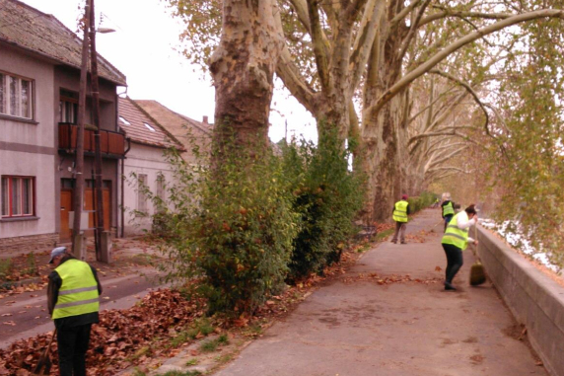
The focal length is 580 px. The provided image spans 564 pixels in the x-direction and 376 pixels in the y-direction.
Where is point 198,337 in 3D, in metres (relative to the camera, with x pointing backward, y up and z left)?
(-7.12, -1.83, 1.02)

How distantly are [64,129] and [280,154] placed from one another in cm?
1415

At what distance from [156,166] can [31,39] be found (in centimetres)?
1187

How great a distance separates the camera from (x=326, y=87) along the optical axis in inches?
650

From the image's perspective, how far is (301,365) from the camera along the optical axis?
610 cm

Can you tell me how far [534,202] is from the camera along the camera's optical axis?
1293 centimetres

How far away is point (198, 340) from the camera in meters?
6.92

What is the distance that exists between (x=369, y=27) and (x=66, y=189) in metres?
13.9

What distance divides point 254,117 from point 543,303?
16.9ft

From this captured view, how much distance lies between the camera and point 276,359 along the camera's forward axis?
630 centimetres

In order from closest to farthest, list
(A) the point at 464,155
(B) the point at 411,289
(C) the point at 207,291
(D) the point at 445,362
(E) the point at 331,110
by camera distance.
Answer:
(D) the point at 445,362 → (C) the point at 207,291 → (B) the point at 411,289 → (E) the point at 331,110 → (A) the point at 464,155

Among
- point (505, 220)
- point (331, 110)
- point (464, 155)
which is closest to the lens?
point (505, 220)

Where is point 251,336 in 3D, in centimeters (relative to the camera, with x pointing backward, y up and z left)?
(-725, -186, 38)

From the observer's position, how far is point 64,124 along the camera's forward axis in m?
23.0

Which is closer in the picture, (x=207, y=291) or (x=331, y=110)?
(x=207, y=291)

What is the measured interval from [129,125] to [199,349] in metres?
26.0

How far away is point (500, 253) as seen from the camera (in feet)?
34.7

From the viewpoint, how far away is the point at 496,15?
17.3 m

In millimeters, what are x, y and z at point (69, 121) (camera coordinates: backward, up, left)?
(-24736, 2735, 8826)

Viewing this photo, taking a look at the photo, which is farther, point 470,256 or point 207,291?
point 470,256

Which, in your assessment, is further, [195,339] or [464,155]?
[464,155]

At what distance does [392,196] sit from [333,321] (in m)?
26.3

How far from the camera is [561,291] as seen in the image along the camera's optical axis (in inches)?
240
